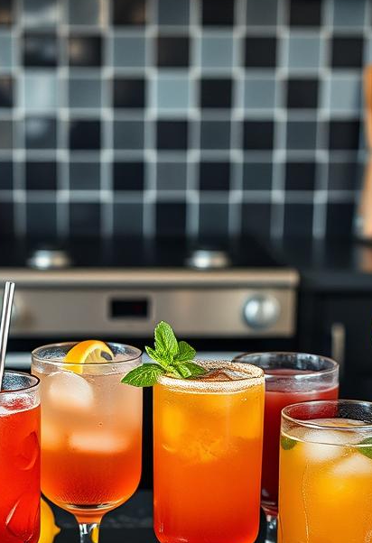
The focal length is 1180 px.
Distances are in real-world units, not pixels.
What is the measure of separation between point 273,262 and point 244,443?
1.90 m

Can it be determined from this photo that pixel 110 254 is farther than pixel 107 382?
Yes

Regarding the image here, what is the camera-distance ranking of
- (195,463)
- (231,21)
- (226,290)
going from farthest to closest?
(231,21)
(226,290)
(195,463)

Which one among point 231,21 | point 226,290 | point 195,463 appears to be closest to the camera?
point 195,463

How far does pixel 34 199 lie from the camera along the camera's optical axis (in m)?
3.45

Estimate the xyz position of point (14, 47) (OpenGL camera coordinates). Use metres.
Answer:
(-0.49, 0.64, -3.40)

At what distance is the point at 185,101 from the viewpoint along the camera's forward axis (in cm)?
346

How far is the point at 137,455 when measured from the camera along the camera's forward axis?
1.18 meters

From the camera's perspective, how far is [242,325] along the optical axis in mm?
2838

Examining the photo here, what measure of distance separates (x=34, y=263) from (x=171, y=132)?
751 mm

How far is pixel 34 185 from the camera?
3.45 m

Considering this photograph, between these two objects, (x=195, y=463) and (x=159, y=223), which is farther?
(x=159, y=223)

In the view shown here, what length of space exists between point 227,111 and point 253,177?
204mm

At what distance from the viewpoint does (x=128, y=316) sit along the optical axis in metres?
2.85

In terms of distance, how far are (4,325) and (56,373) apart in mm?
115

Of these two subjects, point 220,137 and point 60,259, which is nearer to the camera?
point 60,259

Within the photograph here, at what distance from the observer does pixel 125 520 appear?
1.43 m

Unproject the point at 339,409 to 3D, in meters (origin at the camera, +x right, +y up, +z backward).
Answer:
(0.15, -0.13, -1.12)

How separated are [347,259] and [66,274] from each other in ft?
2.45

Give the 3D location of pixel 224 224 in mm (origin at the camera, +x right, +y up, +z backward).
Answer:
(112, 138, -3505)

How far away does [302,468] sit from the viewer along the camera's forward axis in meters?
1.08

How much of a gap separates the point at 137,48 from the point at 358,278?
103 cm

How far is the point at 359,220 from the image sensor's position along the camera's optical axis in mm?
3421
